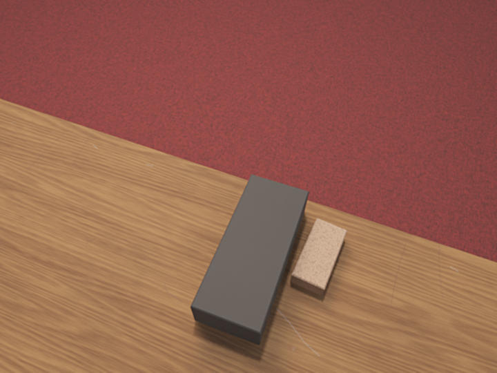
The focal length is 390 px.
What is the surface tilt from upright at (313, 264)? 90 deg
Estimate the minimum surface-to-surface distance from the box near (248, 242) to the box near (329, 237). 0.6 centimeters
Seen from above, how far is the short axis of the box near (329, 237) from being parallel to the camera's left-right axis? 25 deg
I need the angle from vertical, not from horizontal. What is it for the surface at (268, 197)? 90 deg
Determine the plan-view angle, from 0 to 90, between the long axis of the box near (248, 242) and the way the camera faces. 20 deg
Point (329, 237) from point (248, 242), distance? 6.3 centimeters
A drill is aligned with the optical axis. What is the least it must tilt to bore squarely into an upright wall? 55 deg
